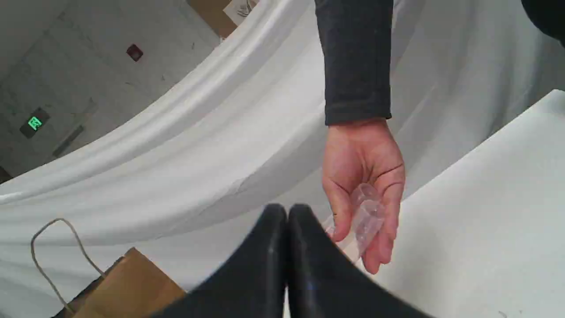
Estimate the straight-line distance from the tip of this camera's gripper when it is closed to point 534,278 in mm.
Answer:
355

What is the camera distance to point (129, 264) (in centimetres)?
37.5

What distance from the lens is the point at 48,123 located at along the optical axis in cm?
378.8

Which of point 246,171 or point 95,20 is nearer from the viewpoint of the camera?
point 246,171

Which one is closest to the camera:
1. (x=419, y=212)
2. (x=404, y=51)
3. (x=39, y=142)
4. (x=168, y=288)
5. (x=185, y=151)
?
(x=168, y=288)

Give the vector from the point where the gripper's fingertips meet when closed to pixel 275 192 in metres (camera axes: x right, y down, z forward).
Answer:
(-0.032, 0.133, 1.037)

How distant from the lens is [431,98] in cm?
108.1

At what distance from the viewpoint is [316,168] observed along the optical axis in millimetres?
1129

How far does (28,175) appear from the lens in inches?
48.41

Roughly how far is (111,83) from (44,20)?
0.86 meters

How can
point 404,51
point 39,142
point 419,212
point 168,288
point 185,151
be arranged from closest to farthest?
point 168,288, point 419,212, point 404,51, point 185,151, point 39,142

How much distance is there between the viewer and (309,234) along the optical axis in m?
0.10

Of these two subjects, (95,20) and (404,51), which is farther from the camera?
(95,20)

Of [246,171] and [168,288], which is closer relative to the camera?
[168,288]

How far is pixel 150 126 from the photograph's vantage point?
1.19 meters

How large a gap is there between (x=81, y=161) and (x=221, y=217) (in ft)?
1.54

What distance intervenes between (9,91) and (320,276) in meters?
4.55

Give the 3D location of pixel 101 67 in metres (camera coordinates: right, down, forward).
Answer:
(-1.812, -0.673, 3.960)

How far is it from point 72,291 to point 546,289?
4.554ft

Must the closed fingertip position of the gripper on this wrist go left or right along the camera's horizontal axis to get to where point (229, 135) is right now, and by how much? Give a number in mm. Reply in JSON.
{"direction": "left", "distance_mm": 164}

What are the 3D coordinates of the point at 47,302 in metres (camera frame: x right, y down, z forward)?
(-0.773, 0.537, 1.307)

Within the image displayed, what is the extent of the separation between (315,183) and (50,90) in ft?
11.79

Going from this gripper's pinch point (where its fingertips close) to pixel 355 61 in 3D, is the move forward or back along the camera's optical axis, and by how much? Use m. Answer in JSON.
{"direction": "forward", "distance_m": 0.303}

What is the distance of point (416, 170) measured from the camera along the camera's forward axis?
115.8cm

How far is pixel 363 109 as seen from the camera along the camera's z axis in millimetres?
417

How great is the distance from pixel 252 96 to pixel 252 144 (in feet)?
0.45

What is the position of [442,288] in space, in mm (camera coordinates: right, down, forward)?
(174, 169, 451)
